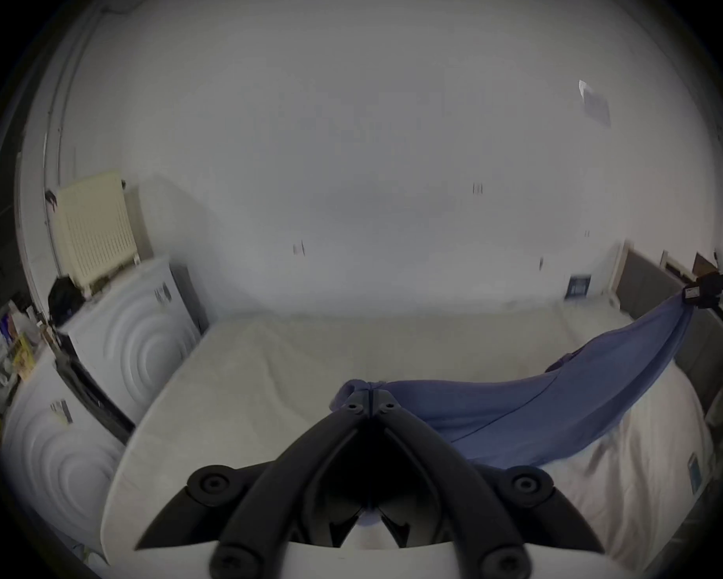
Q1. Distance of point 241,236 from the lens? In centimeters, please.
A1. 81.5 centimeters

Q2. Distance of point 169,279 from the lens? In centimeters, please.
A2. 75.8 centimeters

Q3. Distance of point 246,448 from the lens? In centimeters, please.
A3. 37.1 centimeters

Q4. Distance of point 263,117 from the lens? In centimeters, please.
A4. 59.4 centimeters

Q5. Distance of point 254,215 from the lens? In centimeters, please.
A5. 76.9 centimeters

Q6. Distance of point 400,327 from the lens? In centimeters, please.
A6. 73.6 centimeters

